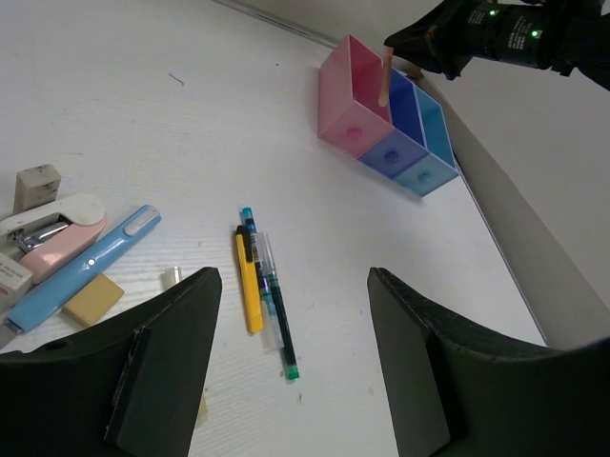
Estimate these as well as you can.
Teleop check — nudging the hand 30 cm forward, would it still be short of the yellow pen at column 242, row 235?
no
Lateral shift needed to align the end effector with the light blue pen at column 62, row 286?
left: 15.8 cm
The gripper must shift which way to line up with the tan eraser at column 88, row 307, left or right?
left
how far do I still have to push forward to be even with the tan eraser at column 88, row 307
3.8 cm
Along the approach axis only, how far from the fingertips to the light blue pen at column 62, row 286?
4.8 cm
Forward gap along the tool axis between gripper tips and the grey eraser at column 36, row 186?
8.3 cm
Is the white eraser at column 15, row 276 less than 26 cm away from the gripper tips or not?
yes
